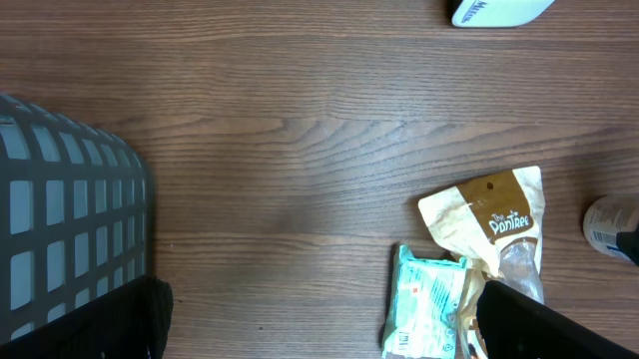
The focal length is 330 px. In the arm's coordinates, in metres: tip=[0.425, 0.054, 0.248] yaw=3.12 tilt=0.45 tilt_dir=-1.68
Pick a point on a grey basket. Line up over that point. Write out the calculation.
Grey basket: at (76, 179)
Where the gripper would land: (310, 210)
Gap right in the picture ≈ -0.146 m
Gap up in the picture ≈ 0.033 m
Picture right, in the arm's axes = (cos(yaw), sin(yaw)) = (cos(3.12), sin(3.12)) = (-1.000, 0.022)
Picture up, in the arm's axes = (-sin(yaw), cos(yaw)) = (-0.022, -1.000)
Move = gap right · picture right + gap up · picture up = -0.146 · (-1.000, 0.022) + 0.033 · (-0.022, -1.000) = (0.145, -0.036) m
Goal = tip + move = (0.425, 0.054) + (0.145, -0.036) = (0.570, 0.018) m
Length of the move = √(0.145² + (-0.036)²) = 0.149 m
Already lined up (within 0.02 m)? 0.149 ≥ 0.02, so no
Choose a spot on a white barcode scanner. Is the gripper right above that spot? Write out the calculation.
White barcode scanner: at (493, 18)
Where the gripper would land: (310, 210)
Gap right in the picture ≈ 0.184 m
Gap up in the picture ≈ 0.198 m
Picture right, in the arm's axes = (cos(yaw), sin(yaw)) = (cos(3.12), sin(3.12)) = (-1.000, 0.022)
Picture up, in the arm's axes = (-sin(yaw), cos(yaw)) = (-0.022, -1.000)
Move = gap right · picture right + gap up · picture up = 0.184 · (-1.000, 0.022) + 0.198 · (-0.022, -1.000) = (-0.188, -0.194) m
Goal = tip + move = (0.425, 0.054) + (-0.188, -0.194) = (0.237, -0.140) m
Length of the move = √((-0.188)² + (-0.194)²) = 0.270 m
Lined up (within 0.02 m)? 0.270 ≥ 0.02, so no
